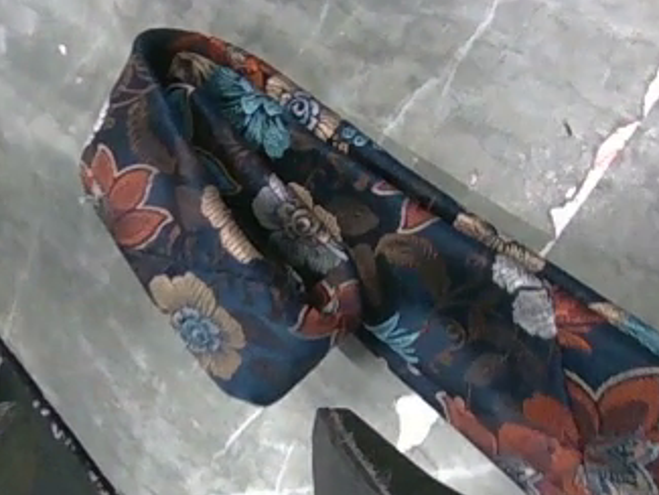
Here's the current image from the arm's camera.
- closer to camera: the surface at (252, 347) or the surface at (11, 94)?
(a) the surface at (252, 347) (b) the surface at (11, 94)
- (a) the surface at (252, 347)
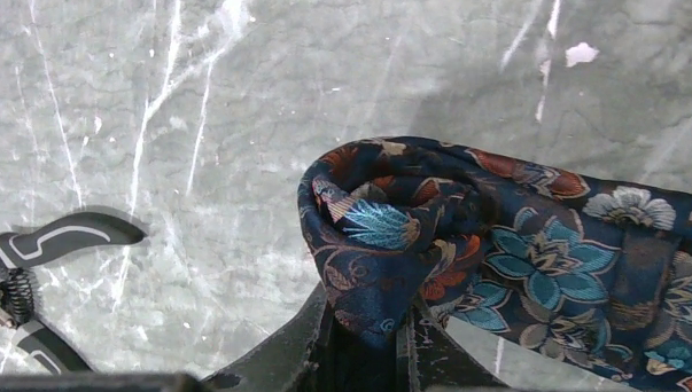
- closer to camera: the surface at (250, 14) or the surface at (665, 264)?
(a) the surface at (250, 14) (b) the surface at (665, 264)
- (b) the surface at (665, 264)
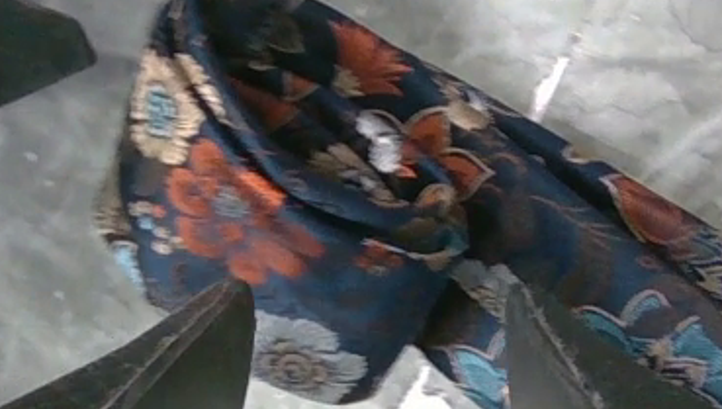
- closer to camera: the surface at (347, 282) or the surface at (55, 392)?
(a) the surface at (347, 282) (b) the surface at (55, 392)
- (b) the surface at (55, 392)
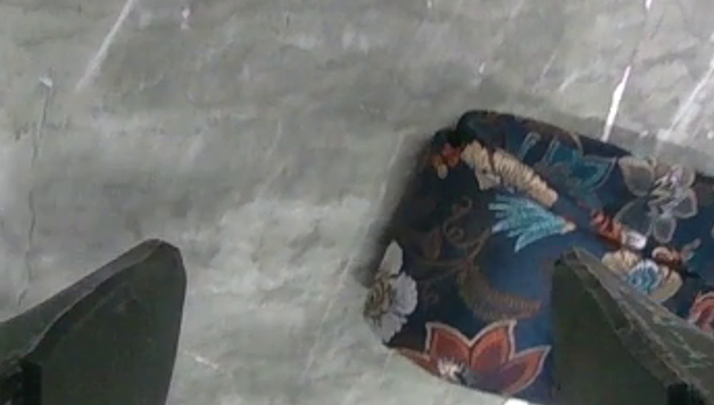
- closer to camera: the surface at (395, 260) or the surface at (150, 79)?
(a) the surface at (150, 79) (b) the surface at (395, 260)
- (a) the surface at (150, 79)
